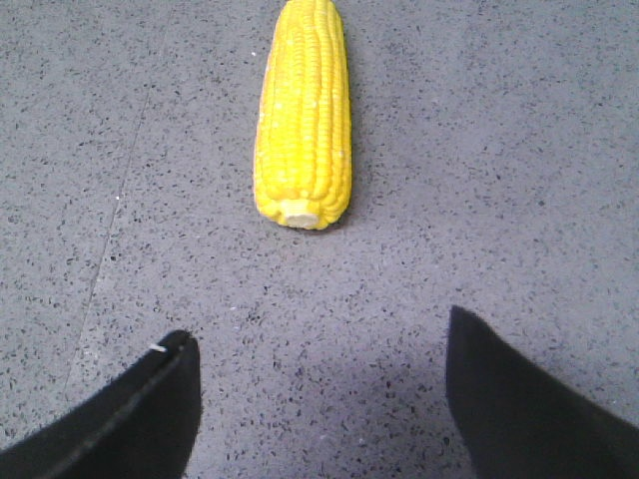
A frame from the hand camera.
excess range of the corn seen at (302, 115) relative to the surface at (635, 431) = 180 mm
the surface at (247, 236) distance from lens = 270 mm
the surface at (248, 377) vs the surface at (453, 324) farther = the surface at (248, 377)
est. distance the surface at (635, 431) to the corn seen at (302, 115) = 207 mm
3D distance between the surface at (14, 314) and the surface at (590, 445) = 263 mm
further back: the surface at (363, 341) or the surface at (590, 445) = the surface at (363, 341)
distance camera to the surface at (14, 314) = 249 mm
